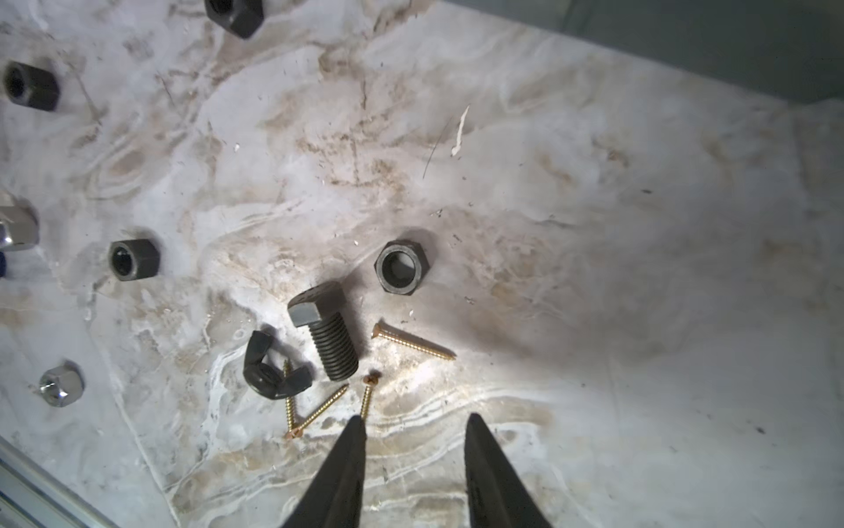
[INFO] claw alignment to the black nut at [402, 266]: 0.4 cm to the left, 2.5 cm up
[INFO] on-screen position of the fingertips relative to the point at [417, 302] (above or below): below
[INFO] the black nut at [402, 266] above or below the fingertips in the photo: above
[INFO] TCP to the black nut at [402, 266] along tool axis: 5.8 cm
